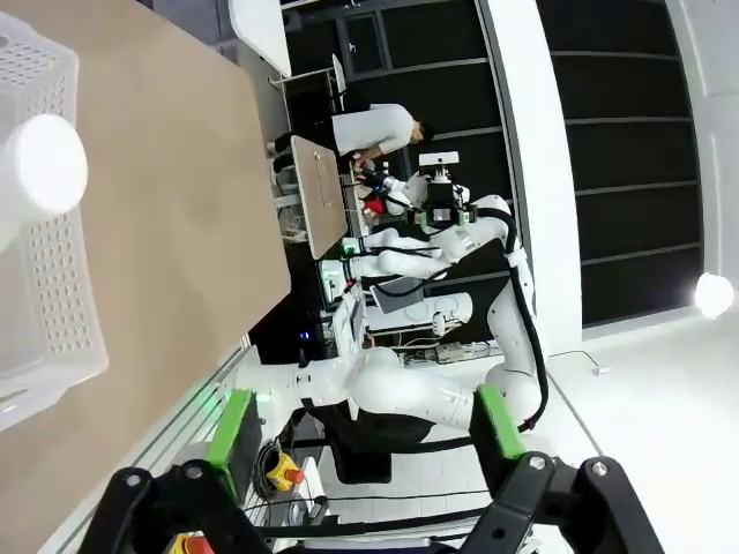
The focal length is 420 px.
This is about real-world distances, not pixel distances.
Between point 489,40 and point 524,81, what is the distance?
25.81 inches

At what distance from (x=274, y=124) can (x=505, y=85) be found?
255.6cm

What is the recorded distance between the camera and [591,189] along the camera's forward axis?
4.342 meters

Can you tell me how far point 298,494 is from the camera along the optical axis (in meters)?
1.067

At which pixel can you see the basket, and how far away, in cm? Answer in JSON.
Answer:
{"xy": [51, 313], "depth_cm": 28.1}

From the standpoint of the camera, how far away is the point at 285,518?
96.9cm

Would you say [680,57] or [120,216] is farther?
[680,57]

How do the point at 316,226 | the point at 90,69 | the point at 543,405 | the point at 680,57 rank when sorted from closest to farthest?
the point at 90,69, the point at 543,405, the point at 316,226, the point at 680,57

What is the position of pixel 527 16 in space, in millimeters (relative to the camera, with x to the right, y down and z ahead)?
(1808, -3026, 3787)

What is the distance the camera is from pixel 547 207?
4392mm

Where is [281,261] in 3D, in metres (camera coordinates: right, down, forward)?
(-0.220, -0.060, 1.055)

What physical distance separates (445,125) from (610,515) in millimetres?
4778

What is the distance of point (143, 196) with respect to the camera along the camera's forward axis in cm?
49.1

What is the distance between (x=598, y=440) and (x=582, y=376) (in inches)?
43.73

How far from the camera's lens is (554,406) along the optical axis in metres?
3.785

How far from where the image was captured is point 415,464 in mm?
3257

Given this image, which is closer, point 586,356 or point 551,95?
point 551,95

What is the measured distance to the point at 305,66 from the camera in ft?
14.565
